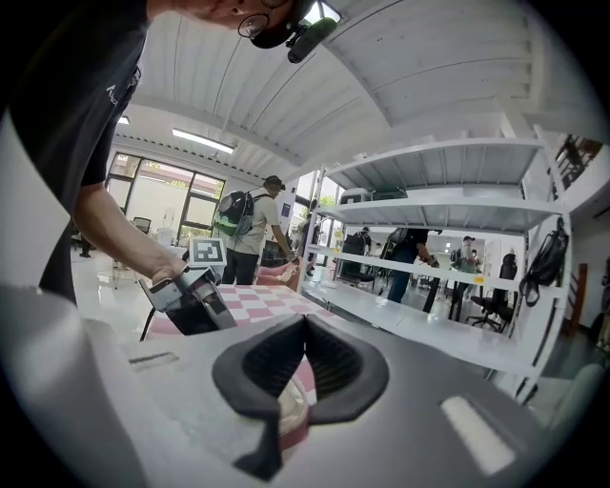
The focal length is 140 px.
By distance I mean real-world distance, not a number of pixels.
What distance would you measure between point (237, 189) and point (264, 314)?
4709 millimetres

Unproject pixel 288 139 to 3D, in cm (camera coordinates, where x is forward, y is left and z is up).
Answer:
(243.8, 34.6, 200.0)

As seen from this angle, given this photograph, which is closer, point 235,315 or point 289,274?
point 235,315

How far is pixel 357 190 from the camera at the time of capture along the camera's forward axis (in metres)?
1.41

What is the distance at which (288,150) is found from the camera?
9.100ft

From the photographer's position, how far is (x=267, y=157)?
3.20 meters

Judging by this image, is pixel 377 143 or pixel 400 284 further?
pixel 377 143

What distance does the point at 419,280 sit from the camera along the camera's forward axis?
5162 millimetres

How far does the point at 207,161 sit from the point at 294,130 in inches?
115.70

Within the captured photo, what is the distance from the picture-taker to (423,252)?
1480mm

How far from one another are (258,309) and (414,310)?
1398mm

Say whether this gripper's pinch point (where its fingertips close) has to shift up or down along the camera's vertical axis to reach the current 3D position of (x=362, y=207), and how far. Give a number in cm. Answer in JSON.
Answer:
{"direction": "up", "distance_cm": 34.7}

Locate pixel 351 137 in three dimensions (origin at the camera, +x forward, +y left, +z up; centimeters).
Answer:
(200.6, -74.1, 172.6)

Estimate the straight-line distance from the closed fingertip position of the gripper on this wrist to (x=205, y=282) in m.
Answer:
0.20

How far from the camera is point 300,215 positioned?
6066mm

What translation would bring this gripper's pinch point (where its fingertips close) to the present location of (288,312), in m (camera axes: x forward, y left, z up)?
(0.412, 0.061, -0.214)

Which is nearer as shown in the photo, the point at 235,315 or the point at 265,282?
the point at 235,315

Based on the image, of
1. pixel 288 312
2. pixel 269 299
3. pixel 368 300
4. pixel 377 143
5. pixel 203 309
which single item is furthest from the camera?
pixel 377 143

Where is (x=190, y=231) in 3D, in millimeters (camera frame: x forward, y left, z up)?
(3594, 3441, 339)

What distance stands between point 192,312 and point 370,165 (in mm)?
1583

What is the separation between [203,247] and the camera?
9.11 inches

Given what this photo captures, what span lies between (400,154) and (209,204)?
188.05 inches

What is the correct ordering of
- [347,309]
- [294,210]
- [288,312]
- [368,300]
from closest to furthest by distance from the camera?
[288,312] < [347,309] < [368,300] < [294,210]

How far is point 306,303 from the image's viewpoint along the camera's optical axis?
25.43 inches

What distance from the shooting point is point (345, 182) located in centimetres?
169.6

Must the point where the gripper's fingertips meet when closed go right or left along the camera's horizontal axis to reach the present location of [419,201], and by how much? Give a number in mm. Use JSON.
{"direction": "right", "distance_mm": 768}

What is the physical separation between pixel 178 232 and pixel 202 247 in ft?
15.50
